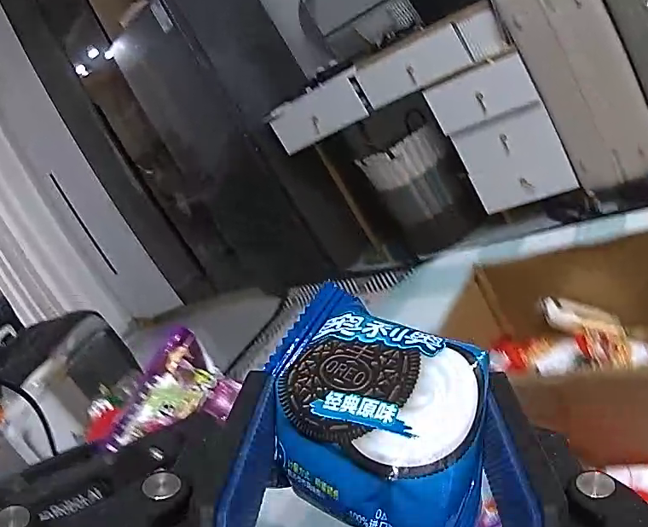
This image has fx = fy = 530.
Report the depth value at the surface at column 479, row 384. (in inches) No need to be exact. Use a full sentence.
The camera is separated from the surface at column 479, row 384 by 4 inches.

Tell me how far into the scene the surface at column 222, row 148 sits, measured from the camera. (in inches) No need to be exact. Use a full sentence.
In camera coordinates, the surface at column 222, row 148 has a depth of 97 inches.

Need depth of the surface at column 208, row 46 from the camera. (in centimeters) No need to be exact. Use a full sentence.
The depth of the surface at column 208, row 46 is 221 centimeters.

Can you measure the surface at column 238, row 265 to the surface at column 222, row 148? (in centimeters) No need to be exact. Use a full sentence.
The distance separating the surface at column 238, row 265 and the surface at column 222, row 148 is roughly 77 centimeters.

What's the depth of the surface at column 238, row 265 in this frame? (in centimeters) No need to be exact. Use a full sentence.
Looking through the camera, the surface at column 238, row 265 is about 298 centimeters away.

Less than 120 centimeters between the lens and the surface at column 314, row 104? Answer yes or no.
no

